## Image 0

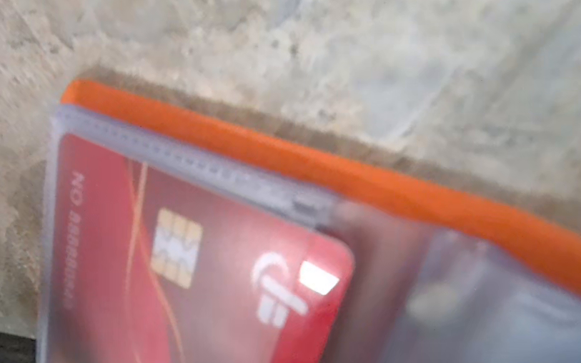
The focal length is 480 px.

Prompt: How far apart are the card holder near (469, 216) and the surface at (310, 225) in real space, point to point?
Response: Somewhere around 2.0cm.

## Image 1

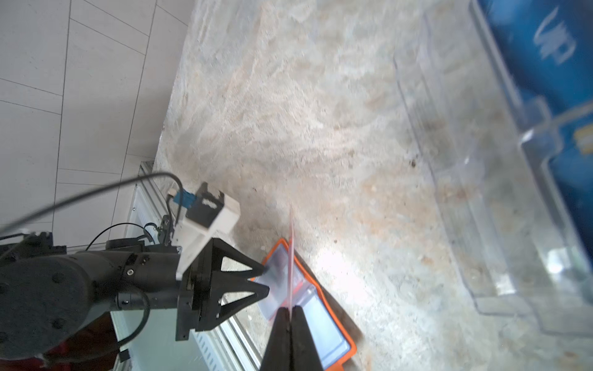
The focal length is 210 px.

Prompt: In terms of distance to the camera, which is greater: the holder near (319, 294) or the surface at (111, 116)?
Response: The surface at (111, 116), by depth.

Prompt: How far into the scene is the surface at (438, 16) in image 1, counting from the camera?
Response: Depth: 18.4cm.

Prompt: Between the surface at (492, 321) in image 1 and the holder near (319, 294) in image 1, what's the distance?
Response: Roughly 15.1cm in a straight line.

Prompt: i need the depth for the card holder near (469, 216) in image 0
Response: The depth is 7.0cm.

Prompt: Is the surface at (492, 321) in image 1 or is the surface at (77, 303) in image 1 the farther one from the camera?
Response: The surface at (492, 321) in image 1 is farther.

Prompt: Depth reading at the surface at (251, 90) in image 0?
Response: The depth is 8.0cm.

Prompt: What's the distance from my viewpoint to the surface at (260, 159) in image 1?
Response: Maybe 31.7cm.

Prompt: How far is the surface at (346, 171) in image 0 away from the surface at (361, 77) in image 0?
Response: Around 1.2cm.

